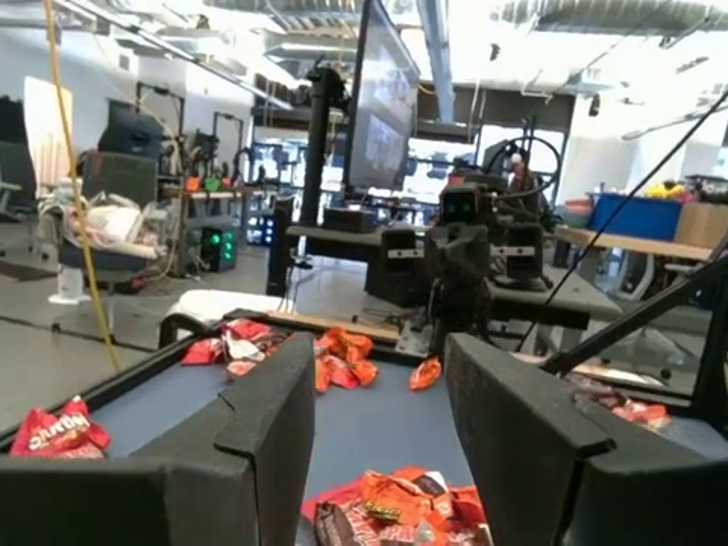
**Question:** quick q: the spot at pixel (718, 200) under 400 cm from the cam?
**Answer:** yes

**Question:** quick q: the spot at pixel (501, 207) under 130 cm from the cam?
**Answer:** yes

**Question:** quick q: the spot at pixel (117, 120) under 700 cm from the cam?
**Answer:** yes

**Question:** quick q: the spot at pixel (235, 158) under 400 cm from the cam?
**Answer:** no

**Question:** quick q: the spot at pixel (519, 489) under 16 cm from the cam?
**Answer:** yes

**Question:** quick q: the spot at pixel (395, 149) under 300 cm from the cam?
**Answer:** yes

